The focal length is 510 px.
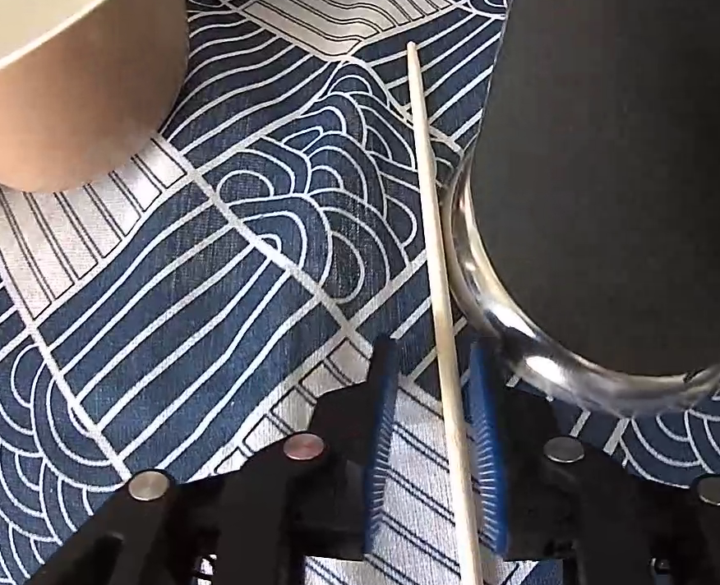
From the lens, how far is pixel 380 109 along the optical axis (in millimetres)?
163

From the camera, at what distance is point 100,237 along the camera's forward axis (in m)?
0.149

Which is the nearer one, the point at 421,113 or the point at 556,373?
the point at 556,373

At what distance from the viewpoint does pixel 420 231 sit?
14.9 cm

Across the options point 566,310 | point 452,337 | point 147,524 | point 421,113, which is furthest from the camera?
point 421,113

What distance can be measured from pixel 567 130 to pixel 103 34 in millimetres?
114

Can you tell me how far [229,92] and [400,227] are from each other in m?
0.083

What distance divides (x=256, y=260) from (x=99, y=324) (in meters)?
0.052

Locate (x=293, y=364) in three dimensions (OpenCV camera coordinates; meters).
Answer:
(-0.017, 0.018, 0.125)

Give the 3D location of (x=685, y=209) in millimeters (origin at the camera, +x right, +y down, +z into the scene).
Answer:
(50, -12, 65)

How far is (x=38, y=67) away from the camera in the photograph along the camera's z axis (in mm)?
98

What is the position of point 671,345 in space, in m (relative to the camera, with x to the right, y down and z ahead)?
(0.069, 0.014, 0.098)

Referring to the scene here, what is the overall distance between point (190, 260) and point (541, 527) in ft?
0.382

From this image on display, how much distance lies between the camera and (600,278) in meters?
0.093

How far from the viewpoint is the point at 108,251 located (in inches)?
5.78

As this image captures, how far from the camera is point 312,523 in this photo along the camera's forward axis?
7.1 centimetres

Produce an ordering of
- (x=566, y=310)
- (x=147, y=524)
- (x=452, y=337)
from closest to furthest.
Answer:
(x=147, y=524), (x=566, y=310), (x=452, y=337)

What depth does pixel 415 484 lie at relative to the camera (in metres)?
0.118

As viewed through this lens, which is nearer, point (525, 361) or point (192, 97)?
point (525, 361)

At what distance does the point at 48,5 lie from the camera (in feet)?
0.464

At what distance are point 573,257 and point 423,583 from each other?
0.084 metres

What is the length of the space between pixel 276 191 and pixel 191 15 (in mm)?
108

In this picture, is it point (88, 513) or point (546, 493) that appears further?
point (88, 513)
